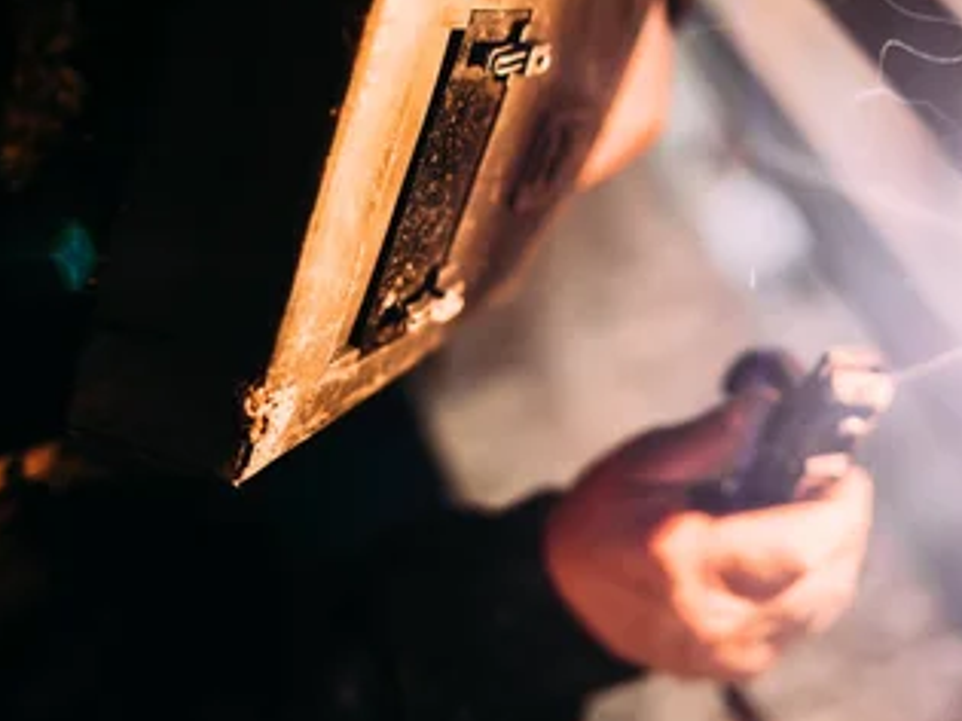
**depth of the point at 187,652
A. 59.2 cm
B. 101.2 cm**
A

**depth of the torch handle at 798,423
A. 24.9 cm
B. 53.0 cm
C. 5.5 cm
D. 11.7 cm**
B

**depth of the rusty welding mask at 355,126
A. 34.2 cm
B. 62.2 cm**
A

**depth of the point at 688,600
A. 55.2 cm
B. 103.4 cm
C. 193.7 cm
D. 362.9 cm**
A

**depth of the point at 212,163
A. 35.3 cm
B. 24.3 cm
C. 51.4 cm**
A

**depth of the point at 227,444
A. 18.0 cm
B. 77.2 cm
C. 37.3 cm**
C

